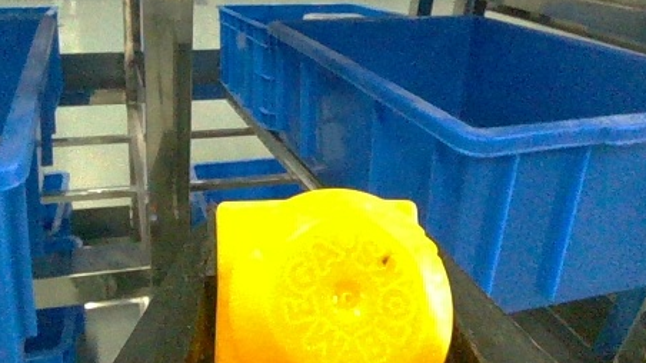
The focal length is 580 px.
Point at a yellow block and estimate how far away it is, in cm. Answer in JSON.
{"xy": [333, 332], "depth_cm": 6.4}
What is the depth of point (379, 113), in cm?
52.9
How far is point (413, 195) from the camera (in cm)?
48.7
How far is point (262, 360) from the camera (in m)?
0.067
